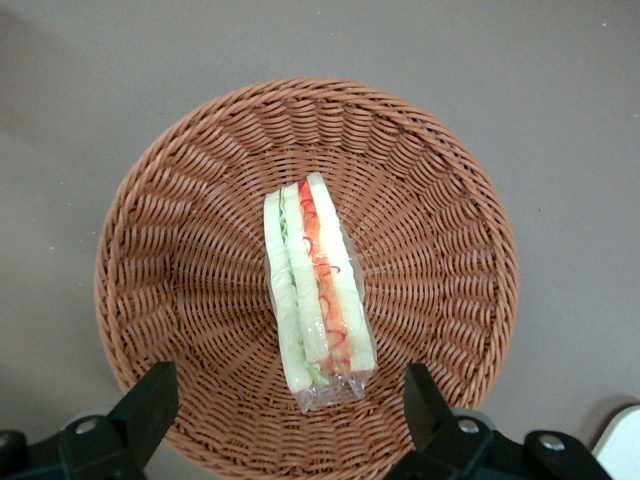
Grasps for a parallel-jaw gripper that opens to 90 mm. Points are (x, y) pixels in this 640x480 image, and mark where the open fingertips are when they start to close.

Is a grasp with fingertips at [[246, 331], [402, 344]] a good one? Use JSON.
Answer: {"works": true}

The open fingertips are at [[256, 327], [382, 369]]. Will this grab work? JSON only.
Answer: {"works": true}

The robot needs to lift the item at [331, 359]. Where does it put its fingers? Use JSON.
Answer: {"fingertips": [[246, 319], [391, 295]]}

